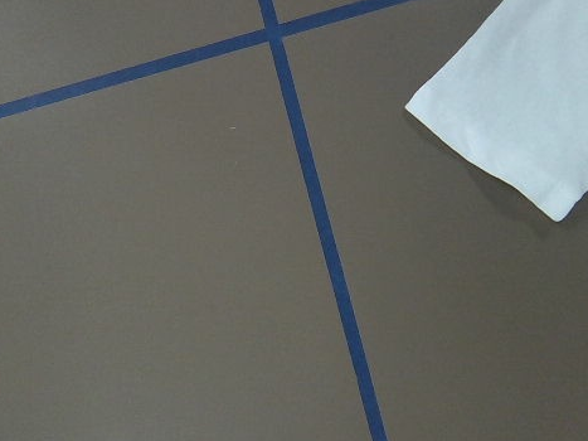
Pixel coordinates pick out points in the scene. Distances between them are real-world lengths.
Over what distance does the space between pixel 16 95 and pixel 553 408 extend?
0.445m

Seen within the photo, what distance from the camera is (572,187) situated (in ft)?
1.350

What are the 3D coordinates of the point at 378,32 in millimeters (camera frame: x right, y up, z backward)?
(60, 135, -424)

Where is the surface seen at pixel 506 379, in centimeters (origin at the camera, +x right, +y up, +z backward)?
(14.5, -10.9, -41.0)

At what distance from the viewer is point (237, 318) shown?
418mm

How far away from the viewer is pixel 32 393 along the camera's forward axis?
1.381 feet

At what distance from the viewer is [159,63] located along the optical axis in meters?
0.428

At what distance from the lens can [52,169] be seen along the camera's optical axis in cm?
42.8

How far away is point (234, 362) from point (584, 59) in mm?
322

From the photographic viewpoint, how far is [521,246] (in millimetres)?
414

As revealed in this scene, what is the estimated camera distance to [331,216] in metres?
0.419

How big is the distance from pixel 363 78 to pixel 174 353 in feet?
0.786

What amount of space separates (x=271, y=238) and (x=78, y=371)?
0.564ft

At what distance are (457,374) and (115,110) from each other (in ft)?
1.015

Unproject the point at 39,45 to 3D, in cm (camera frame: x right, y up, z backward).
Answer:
(-19.2, 13.2, -43.1)

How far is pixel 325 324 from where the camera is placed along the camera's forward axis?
1.364ft

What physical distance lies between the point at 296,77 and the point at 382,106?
0.065m

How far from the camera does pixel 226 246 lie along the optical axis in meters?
0.421
